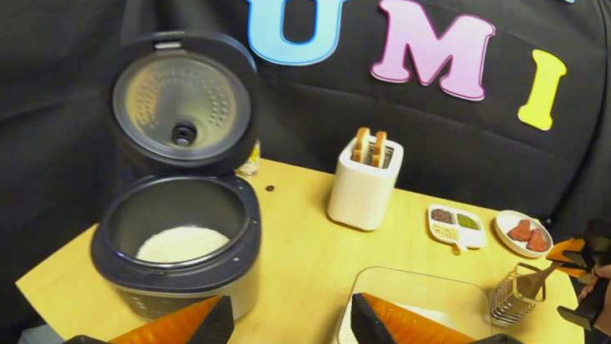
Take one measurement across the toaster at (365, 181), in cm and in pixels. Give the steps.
True size ≈ 12.4 cm
Edges: (335, 172), (392, 190)
Size in the image = √((392 − 335)² + (190 − 172)²) = 60 px
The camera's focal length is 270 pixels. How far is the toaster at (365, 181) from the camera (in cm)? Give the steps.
Distance = focal length × true size / size in the image = 270 × 12.4 / 60 = 55.8 cm
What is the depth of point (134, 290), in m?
0.231
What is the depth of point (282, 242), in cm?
52.8
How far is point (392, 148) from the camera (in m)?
0.600
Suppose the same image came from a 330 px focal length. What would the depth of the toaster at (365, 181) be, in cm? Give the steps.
Distance = focal length × true size / size in the image = 330 × 12.4 / 60 = 68.2 cm
